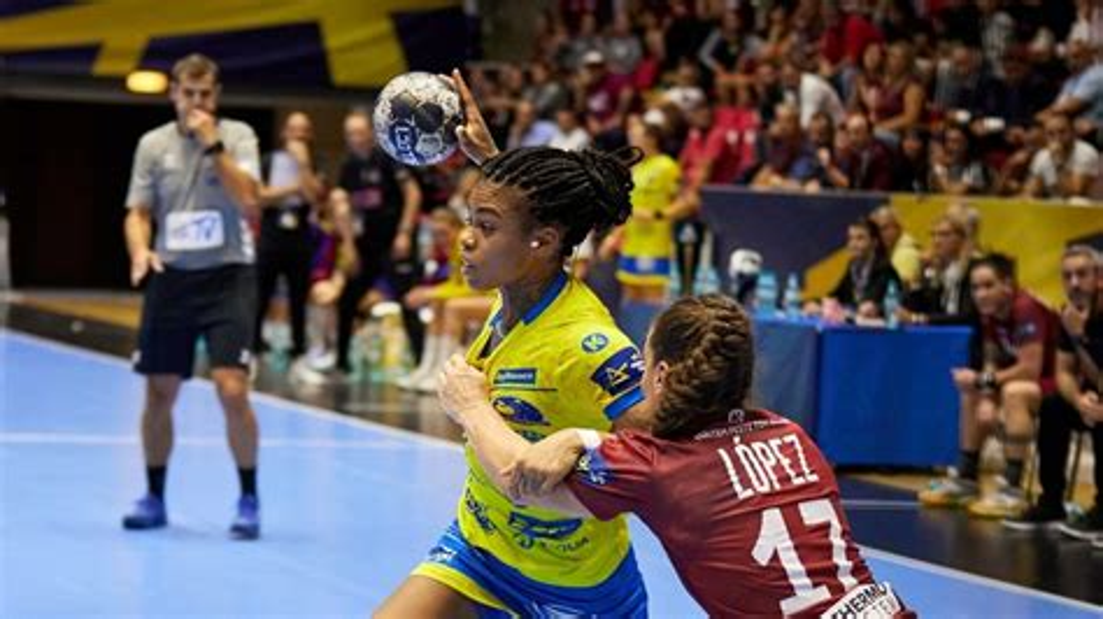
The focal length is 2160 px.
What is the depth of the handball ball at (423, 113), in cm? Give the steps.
Edge pixels: (417, 71), (417, 166)
Physical span ≈ 24.6 cm
Apparent span = 166 - 71 = 95 px
Distance = focal length × physical span / apparent span = 2160 × 24.6 / 95 = 559.3 cm
